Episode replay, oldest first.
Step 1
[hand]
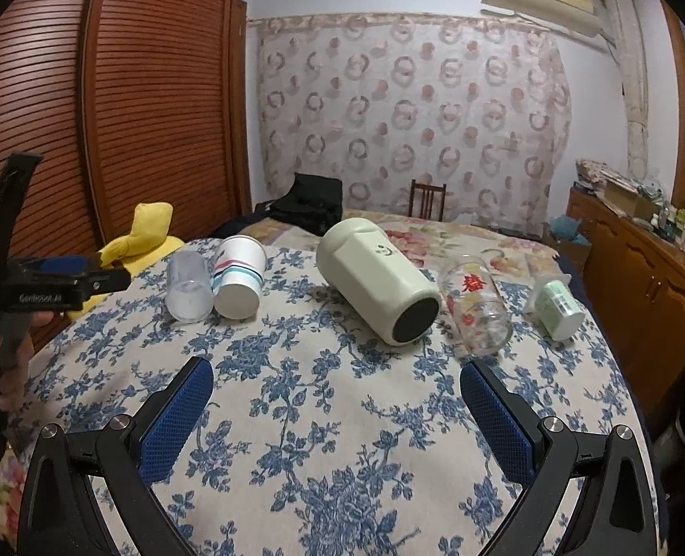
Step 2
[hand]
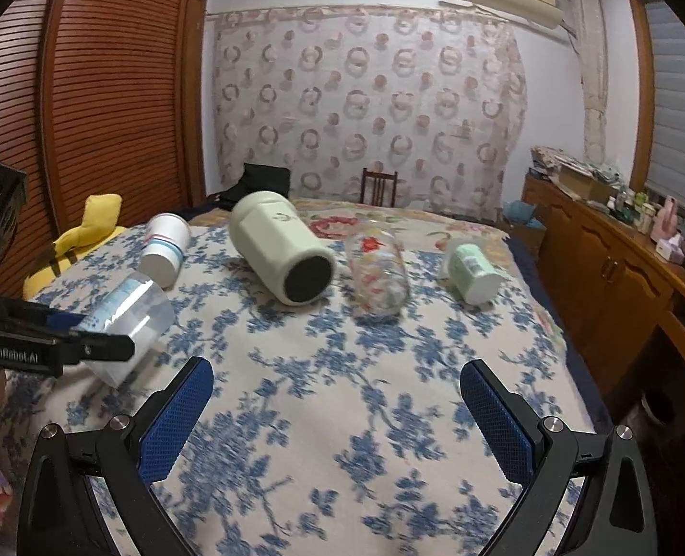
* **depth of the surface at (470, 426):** 0.186 metres.
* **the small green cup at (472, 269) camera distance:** 0.305 metres.
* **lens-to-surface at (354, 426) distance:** 0.188 metres.
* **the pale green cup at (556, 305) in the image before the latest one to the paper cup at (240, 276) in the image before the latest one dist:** 0.352 metres.
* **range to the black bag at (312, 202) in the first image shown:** 1.272 metres.
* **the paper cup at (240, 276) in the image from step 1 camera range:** 0.299 metres.
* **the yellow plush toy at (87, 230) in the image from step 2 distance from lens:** 0.536 metres.
